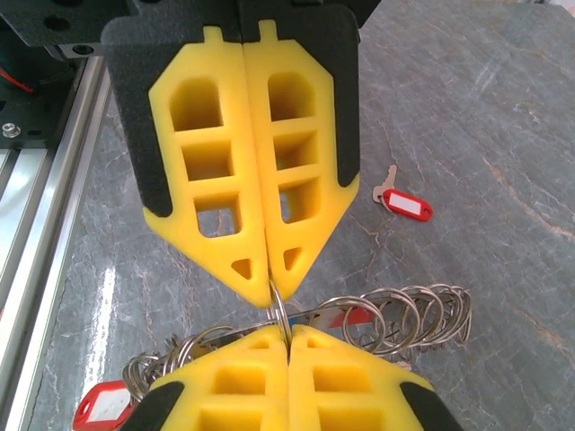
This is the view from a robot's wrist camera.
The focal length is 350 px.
Check which of pixel x=39, y=100 and the grey table at x=468, y=108 is farther from the camera.
Between the grey table at x=468, y=108 and pixel x=39, y=100, the one that lies farther from the camera is the grey table at x=468, y=108.
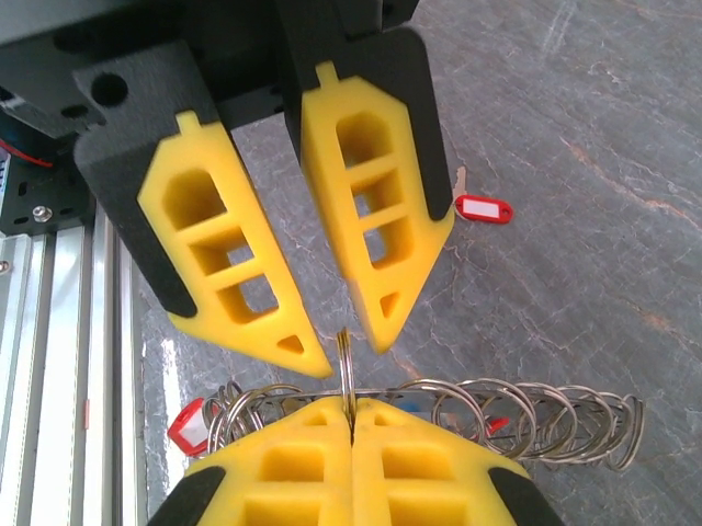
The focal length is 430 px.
Check which of the rail at x=55, y=362 and pixel x=92, y=501 is farther from the camera.
Between pixel x=92, y=501 and the rail at x=55, y=362, the one that lies farther from the camera is the rail at x=55, y=362.
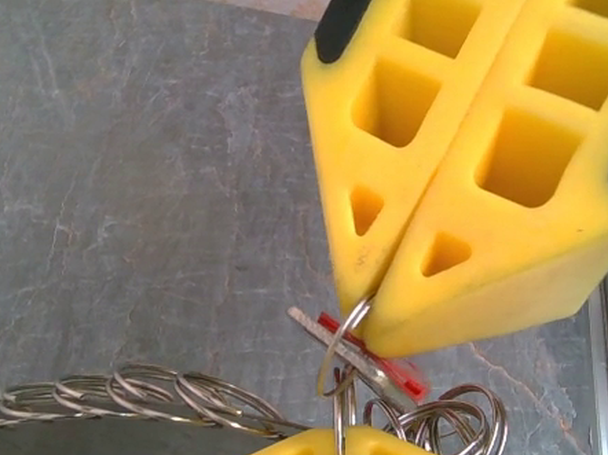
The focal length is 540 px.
Check which of pixel x=427, y=139 and pixel x=533, y=362 is farther from the camera.
Between pixel x=533, y=362 and pixel x=427, y=139, the one that lies farther from the camera is pixel x=533, y=362.
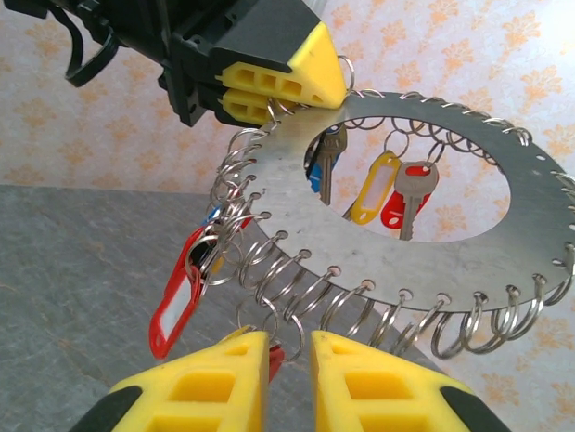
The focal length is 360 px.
Check which of pixel x=203, y=104 and the keys at x=171, y=303 is farther from the camera.
Between the keys at x=171, y=303 and pixel x=203, y=104, the one that lies farther from the camera is pixel x=203, y=104.
